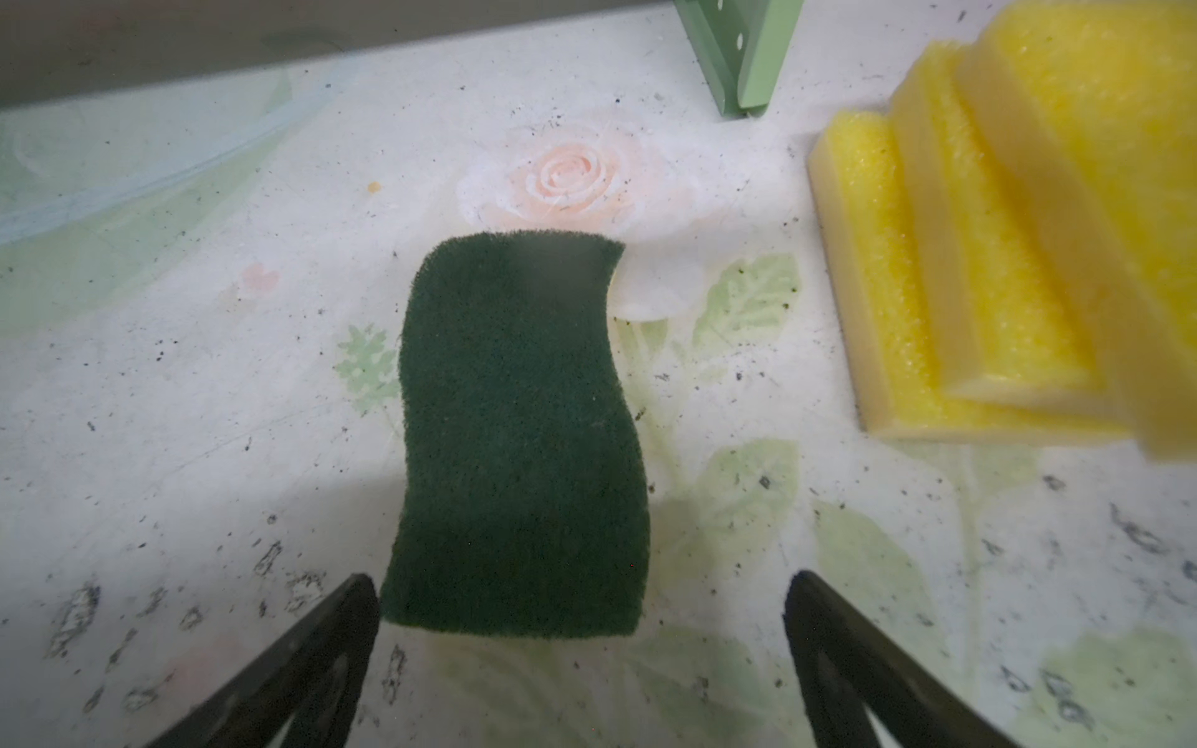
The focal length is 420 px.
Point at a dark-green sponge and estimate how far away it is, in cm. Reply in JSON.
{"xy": [521, 543], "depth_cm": 10.6}
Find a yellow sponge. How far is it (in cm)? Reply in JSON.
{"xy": [1074, 76], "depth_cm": 10.1}
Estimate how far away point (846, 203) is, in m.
0.15
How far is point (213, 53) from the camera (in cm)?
23.7
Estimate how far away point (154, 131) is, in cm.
21.3
